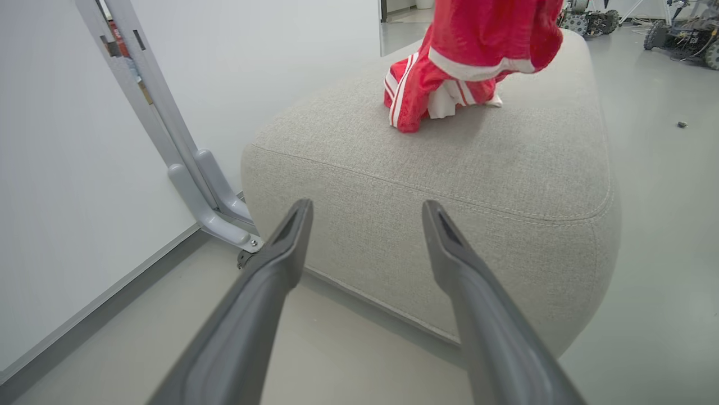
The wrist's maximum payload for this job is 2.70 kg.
Estimate how far from the lens the clothing near (450, 72) is.
274 millimetres
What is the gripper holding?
Nothing.
Let me know the depth of the seat near (450, 168).
312 millimetres
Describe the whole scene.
A light grey padded seat stands on a smooth, pale floor, with a red garment with white trim on top of it. To the left is a large white panel with a grey metal frame and base, and wheeled machines are visible in the background at the upper right. Two grey gripper fingers reach in from the bottom.
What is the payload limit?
The payload limit is 2.70 kg.
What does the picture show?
A robot gripper's two open fingers point toward a light grey upholstered seat with a red and white garment on top.
